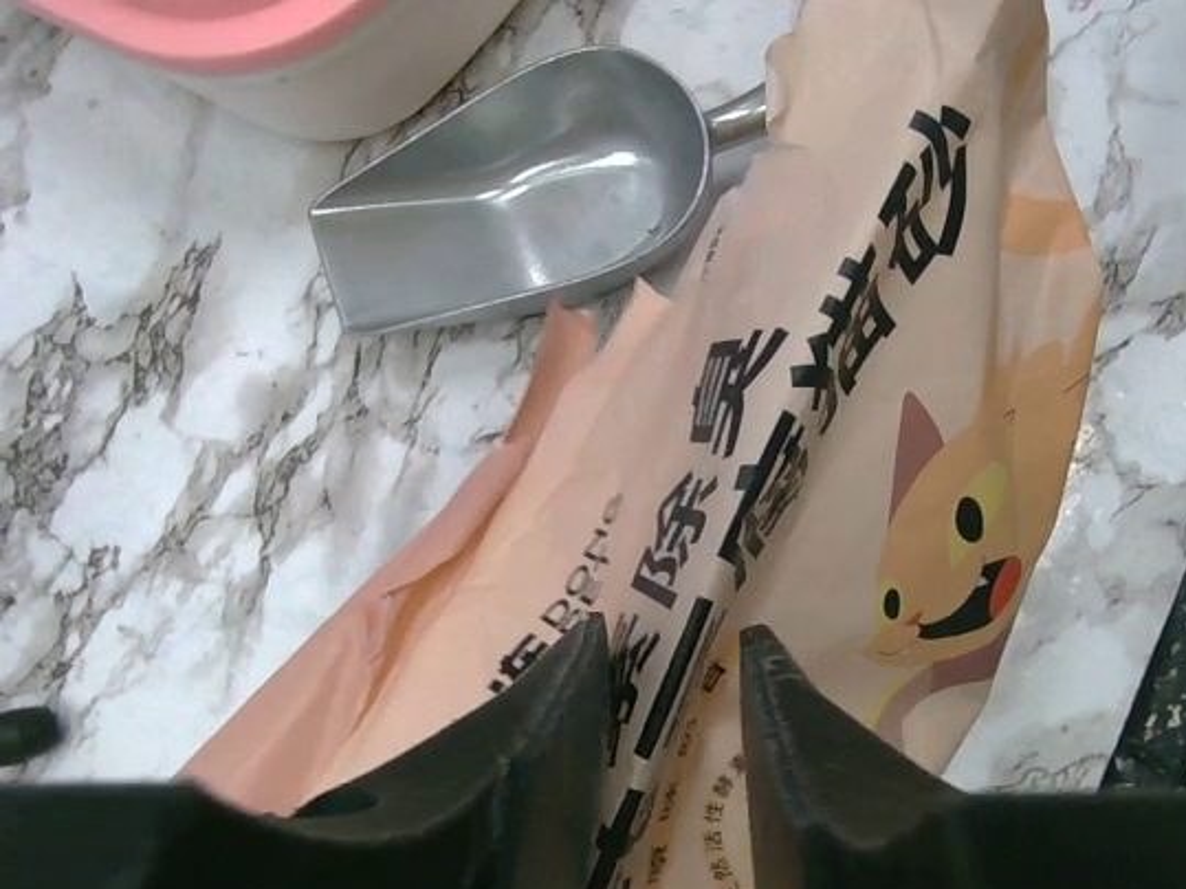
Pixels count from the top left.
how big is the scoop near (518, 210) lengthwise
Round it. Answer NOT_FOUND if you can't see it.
5 inches.
